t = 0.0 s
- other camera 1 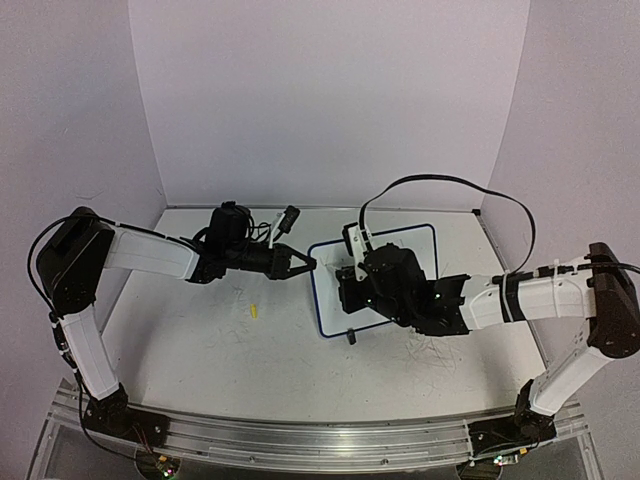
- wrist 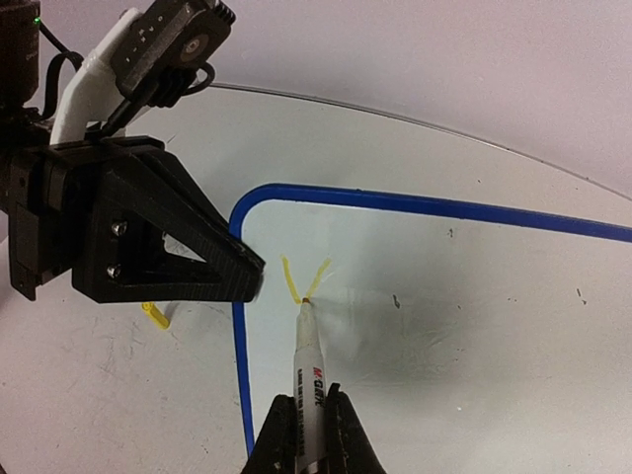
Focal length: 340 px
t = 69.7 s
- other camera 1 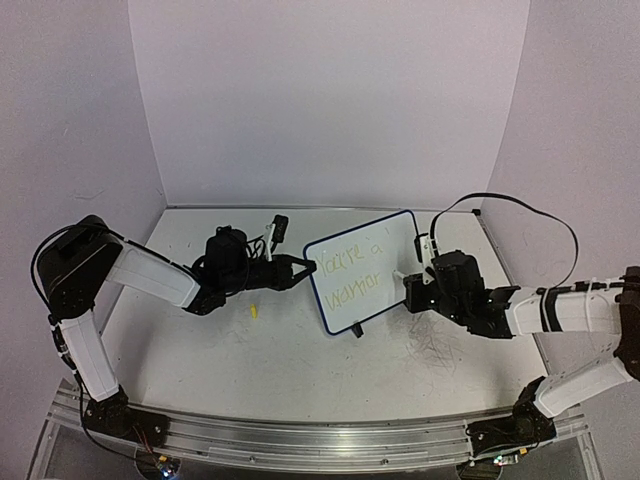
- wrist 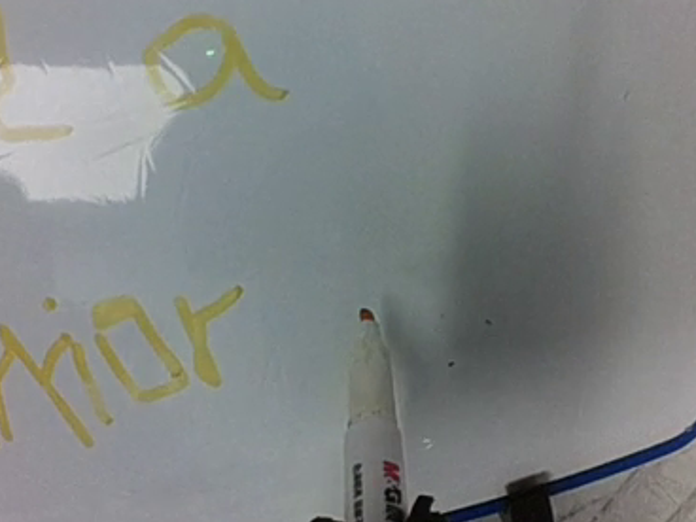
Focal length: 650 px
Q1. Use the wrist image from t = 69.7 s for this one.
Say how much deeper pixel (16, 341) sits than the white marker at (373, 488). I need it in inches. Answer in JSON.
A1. {"estimate_in": 2.3}

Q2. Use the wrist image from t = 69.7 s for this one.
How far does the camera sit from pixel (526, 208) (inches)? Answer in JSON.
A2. {"estimate_in": 6.0}

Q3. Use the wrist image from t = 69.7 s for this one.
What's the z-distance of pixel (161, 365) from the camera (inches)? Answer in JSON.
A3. {"estimate_in": 6.4}

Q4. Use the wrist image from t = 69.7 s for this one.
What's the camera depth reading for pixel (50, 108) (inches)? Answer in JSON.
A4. {"estimate_in": 5.2}

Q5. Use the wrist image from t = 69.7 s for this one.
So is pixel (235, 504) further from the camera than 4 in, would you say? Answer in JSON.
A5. {"estimate": true}

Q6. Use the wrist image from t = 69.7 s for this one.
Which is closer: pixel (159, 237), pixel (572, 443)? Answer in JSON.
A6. {"estimate": "pixel (159, 237)"}

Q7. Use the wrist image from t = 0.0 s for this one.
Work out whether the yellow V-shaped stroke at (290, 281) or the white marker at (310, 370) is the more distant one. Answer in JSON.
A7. {"estimate": "yellow V-shaped stroke"}

